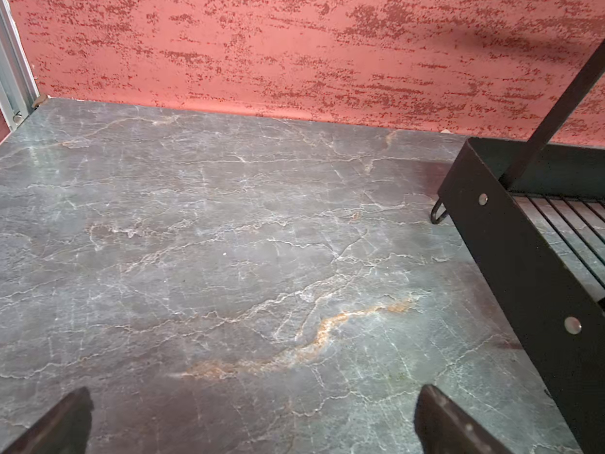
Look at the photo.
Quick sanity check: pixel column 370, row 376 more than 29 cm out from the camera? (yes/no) No
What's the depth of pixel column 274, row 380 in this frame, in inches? ~7.7 in
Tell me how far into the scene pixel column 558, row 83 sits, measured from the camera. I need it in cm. ~46.6 cm
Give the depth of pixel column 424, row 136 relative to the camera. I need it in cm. ~43.5 cm
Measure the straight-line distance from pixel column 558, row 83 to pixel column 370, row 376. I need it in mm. ~456 mm
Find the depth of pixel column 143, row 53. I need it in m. ~0.366 m
